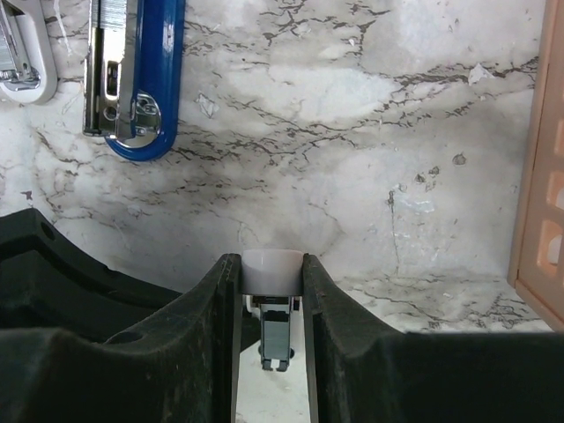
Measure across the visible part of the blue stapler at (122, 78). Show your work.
Real size ≈ 4.0 cm
Endpoints: (85, 76), (179, 81)
Apparent size = √((179 − 85)² + (81 − 76)²) = 94 px
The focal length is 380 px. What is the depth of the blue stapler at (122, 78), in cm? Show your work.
Depth = focal length × real size ÷ apparent size = 380 × 4.0 ÷ 94 = 16.2 cm
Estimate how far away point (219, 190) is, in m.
0.195
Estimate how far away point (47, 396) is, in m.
0.033
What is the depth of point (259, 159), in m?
0.188
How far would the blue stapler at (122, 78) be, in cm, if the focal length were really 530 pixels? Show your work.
Depth = focal length × real size ÷ apparent size = 530 × 4.0 ÷ 94 = 22.6 cm
